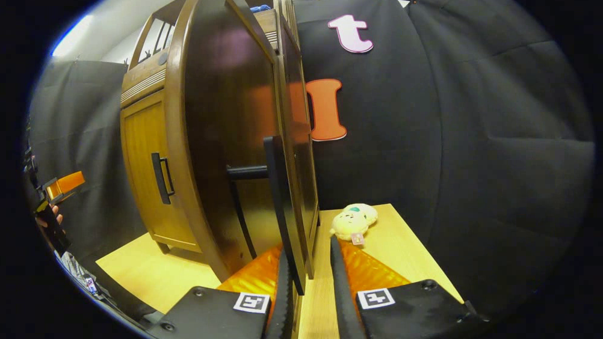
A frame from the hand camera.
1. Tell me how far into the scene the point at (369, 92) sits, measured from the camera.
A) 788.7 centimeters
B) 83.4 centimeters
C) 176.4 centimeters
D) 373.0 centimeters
B)
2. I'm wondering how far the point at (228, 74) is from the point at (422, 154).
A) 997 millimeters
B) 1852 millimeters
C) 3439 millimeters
A)
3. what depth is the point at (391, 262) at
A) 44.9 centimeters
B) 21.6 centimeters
A)
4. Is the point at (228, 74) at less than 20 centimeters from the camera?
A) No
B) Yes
B)
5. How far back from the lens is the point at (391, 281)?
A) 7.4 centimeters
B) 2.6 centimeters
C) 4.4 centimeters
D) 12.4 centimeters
A)
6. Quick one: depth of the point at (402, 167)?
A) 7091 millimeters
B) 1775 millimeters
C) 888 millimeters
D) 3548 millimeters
C)
